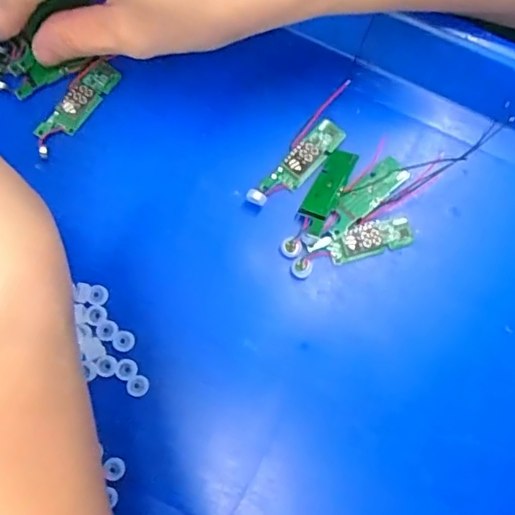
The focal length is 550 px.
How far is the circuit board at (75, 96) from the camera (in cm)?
23.0
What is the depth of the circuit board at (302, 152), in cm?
22.7
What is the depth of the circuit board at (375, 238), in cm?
22.0
